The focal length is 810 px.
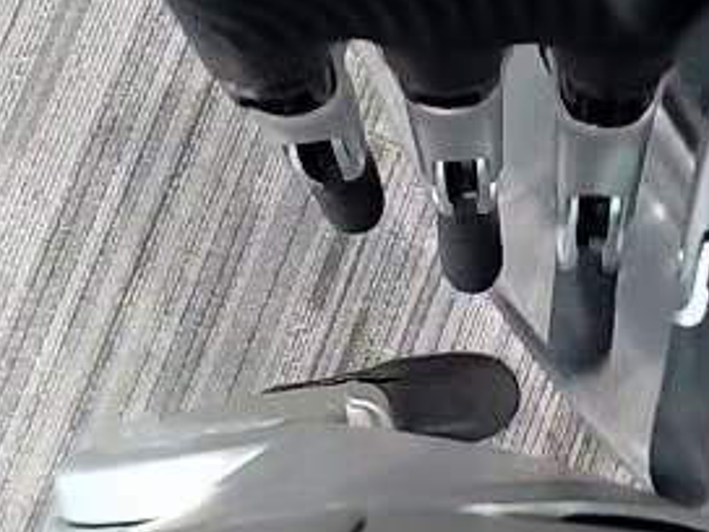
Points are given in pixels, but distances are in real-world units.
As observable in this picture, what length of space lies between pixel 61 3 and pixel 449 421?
0.343 meters

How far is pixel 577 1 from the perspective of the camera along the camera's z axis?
0.266 feet

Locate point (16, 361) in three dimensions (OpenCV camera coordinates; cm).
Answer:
(-20.0, 6.3, 56.2)

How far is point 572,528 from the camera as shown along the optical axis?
0.111 m

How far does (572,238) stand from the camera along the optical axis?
16.9 centimetres

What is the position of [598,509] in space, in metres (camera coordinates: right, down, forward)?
(0.042, 0.042, 0.134)

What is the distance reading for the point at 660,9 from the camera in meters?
0.064

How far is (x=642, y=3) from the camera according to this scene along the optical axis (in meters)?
0.065

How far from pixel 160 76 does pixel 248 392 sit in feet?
0.657

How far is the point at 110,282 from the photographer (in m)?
0.562

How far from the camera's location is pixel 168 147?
0.566m

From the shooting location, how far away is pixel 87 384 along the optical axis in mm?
556

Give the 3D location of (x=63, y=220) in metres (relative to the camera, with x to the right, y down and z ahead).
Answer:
(-0.171, -0.023, 0.570)

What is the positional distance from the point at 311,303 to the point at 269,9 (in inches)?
17.83

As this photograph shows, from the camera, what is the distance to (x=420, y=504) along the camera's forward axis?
13.7 cm

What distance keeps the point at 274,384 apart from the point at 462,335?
4.87 inches
